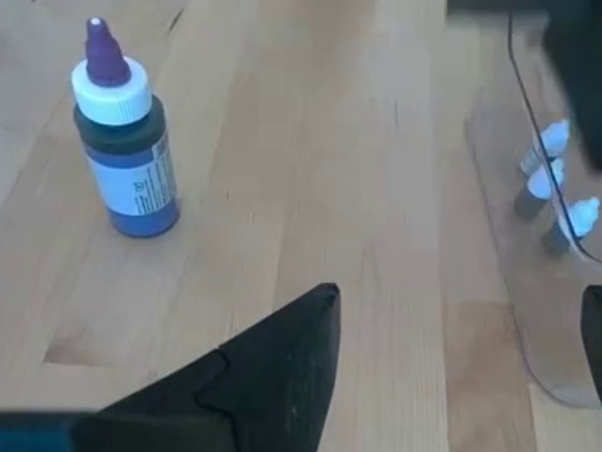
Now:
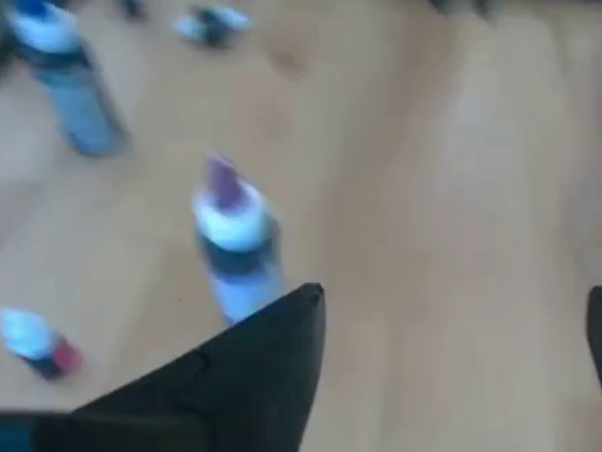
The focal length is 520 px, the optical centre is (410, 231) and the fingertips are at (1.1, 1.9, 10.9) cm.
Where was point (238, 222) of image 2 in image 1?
[117, 94]
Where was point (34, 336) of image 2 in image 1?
out of view
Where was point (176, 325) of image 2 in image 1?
[48, 216]
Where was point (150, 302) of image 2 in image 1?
[17, 191]
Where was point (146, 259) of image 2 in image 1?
[10, 145]
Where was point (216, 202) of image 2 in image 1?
[91, 69]
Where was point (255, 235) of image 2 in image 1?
[136, 108]
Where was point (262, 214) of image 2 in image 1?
[147, 89]
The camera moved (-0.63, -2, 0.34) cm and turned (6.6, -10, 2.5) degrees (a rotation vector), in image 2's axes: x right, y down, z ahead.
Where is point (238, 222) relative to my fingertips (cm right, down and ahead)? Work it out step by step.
Match in image 1: (117, 94)
Lens distortion: small
With the camera's turn undone = (117, 94) rotated by (-6.6, 10, -2.5) degrees = (228, 174)
Disparity in y = 174 - 222 = -48 px
Pixels from centre = 174 - 231 = -57 px
Depth = (focal length * move down - pixels from centre * move ahead) / disparity = (520 * (-2) - (-57) * 0.34) / (-48) = (-1040 - (-19.38)) / (-48) = -1020.62 / (-48) = 21.3 cm
Right of the camera = (x - centre x) * depth / focal length = (238 - 410) * 21.3 / 520 = -7.0 cm
Down from the camera = (y - centre y) * depth / focal length = (222 - 231) * 21.3 / 520 = -0.4 cm
From the fingertips = (right, down, depth) - fingertips = (-7.0, -0.4, 21.3) - (1.1, 1.9, 10.9) = (-8.1, -2.3, 10.4) cm
Between the fingers? no
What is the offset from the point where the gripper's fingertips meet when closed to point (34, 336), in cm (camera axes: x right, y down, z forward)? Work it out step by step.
Match in image 1: out of view, so can't triangulate
Depth ≈ 23.3 cm
Right of the camera ≈ -17.1 cm
Down from the camera ≈ 4.8 cm
From the fingertips = (right, down, depth) - fingertips = (-17.1, 4.8, 23.3) - (1.1, 1.9, 10.9) = (-18.2, 2.9, 12.4) cm
Between the fingers? no
